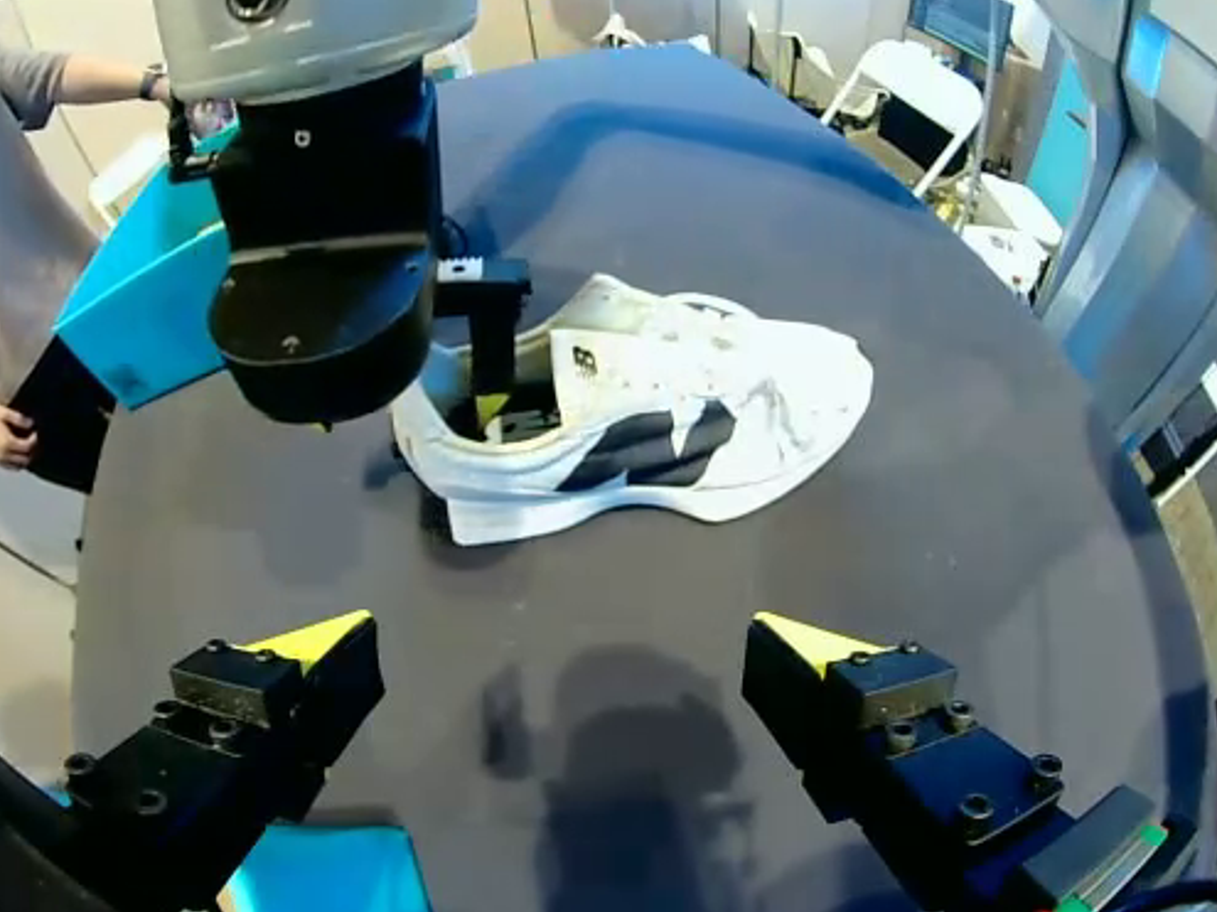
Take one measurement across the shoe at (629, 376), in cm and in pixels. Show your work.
Real size ≈ 12.6 cm
Opposite edges: (621, 283), (642, 504)
Size in pixels = √((642 − 621)² + (504 − 283)²) = 222 px
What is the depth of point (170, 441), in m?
0.391
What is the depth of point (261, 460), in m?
0.364
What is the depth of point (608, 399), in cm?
25.0
